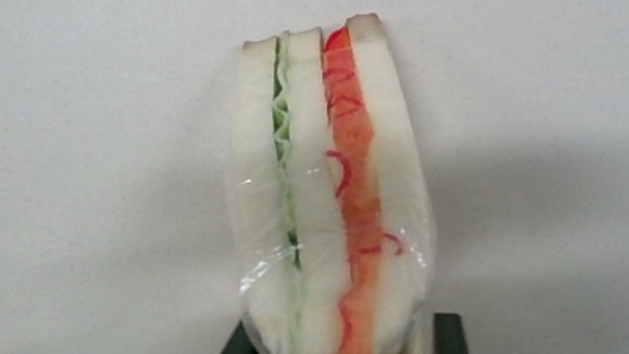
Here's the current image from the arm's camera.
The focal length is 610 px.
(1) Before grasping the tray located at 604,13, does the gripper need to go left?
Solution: Nope
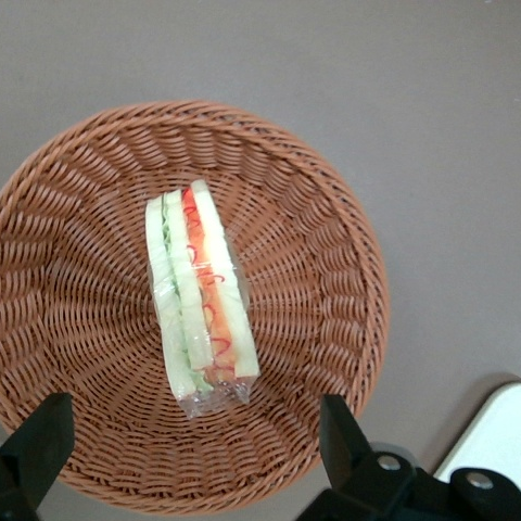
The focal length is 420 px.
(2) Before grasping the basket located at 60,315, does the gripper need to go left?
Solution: Yep
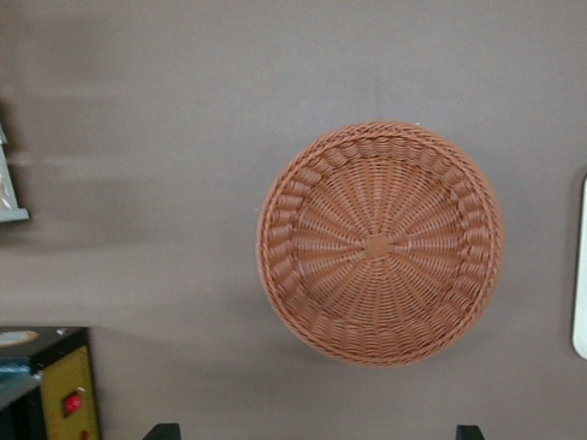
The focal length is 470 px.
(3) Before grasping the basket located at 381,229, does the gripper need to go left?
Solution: Nope
